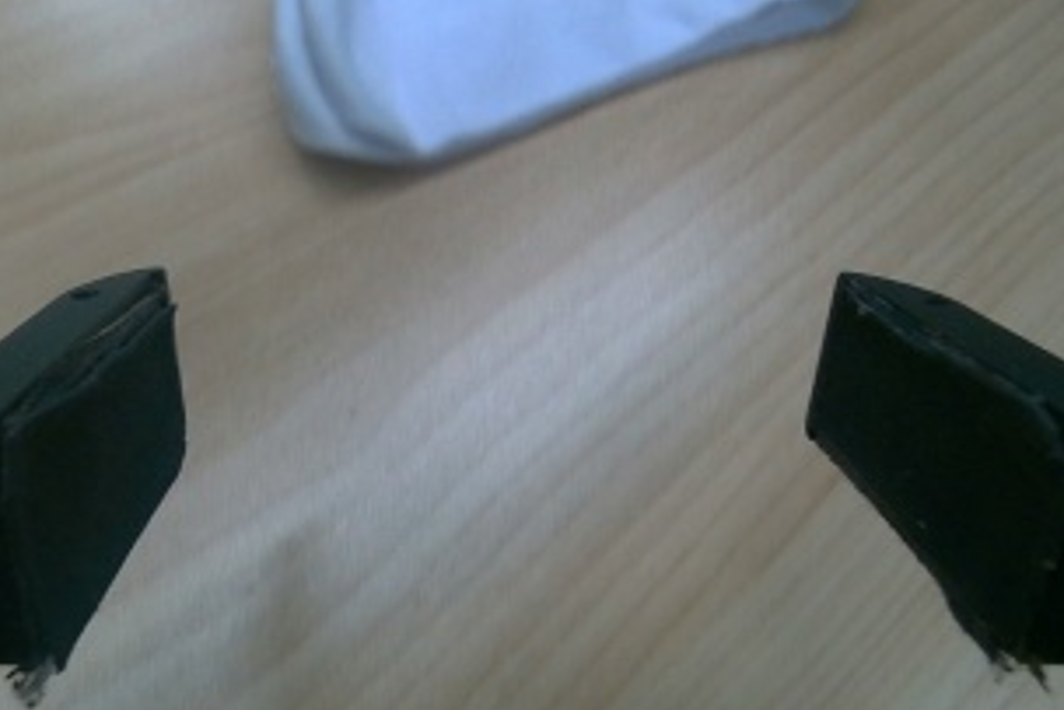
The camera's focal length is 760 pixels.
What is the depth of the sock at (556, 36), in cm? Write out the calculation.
True size ≈ 14.5 cm
Edges: (274, 36), (789, 36)
Size in pixels = 789 - 274 = 515 px
Depth = focal length · true size / size in pixels = 760 · 14.5 / 515 = 21.4 cm
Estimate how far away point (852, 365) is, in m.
0.093
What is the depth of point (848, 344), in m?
0.094
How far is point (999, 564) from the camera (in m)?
0.073
